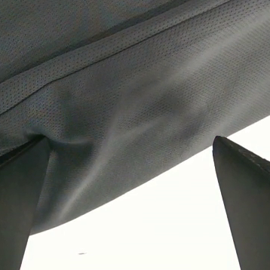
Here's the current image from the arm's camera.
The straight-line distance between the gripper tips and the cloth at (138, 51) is 4.9 cm.
